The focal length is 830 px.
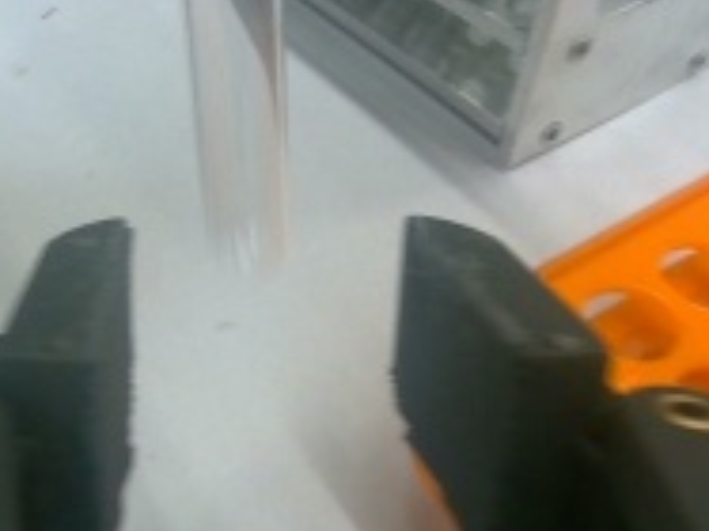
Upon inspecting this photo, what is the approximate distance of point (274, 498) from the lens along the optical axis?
0.192 metres

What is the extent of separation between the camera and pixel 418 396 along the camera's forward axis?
10.2cm

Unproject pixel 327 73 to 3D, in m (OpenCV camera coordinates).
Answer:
(-0.011, -0.070, 0.306)

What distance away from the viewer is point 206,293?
23.3 centimetres

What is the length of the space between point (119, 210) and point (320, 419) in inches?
3.81

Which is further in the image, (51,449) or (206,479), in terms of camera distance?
(206,479)

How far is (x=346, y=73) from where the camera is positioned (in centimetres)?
30.7

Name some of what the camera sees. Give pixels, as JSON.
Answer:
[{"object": "tube", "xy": [233, 70]}]

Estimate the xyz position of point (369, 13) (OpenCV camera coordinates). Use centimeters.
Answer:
(0.4, -9.0, 30.3)

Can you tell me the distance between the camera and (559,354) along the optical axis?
0.079 meters

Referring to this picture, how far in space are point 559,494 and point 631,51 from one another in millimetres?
220

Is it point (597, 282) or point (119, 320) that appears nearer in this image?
point (119, 320)

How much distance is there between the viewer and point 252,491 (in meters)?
0.193

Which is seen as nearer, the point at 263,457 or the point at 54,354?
the point at 54,354

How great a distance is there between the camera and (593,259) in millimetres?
183

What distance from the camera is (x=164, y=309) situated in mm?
228

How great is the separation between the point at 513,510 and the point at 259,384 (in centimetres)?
13.6
